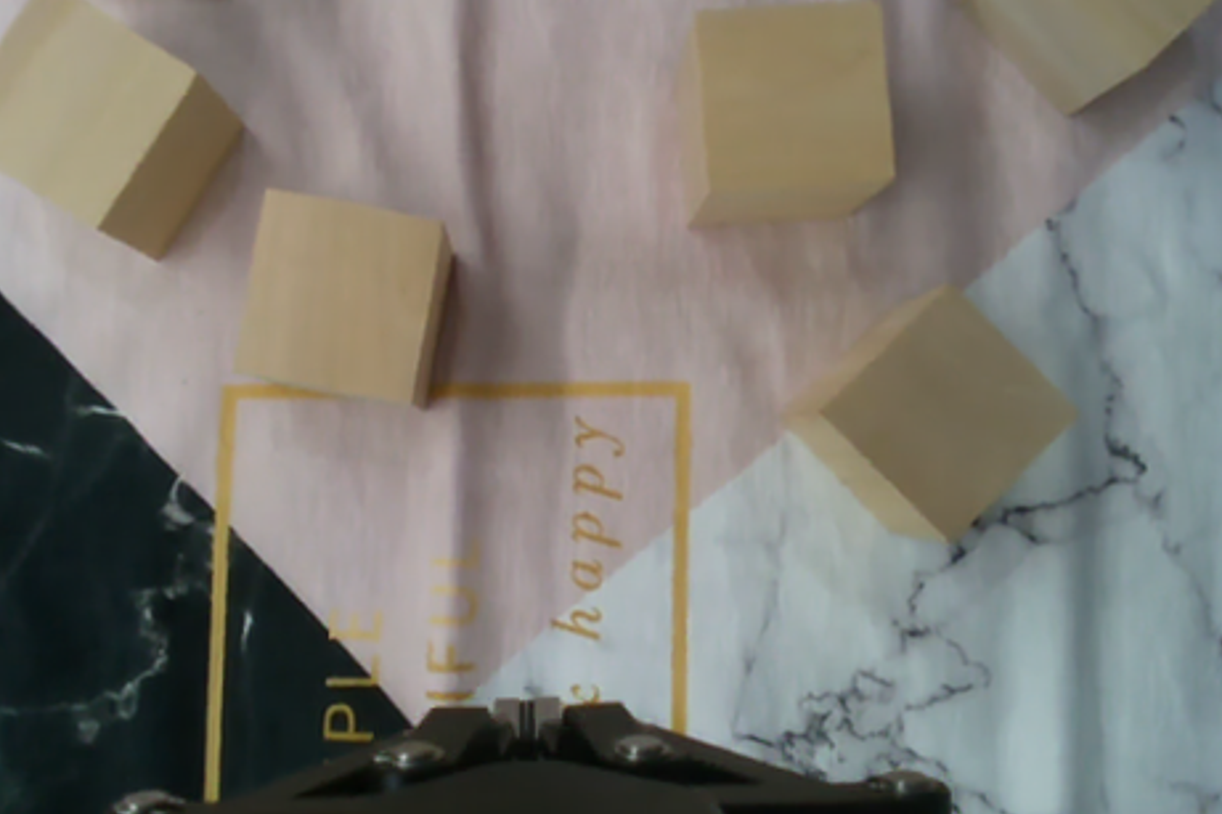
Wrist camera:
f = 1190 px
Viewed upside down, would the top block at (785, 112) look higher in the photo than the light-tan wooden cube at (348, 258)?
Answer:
No
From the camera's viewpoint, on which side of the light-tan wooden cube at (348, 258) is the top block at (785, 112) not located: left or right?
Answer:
Left
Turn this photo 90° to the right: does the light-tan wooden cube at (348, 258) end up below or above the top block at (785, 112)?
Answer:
Above
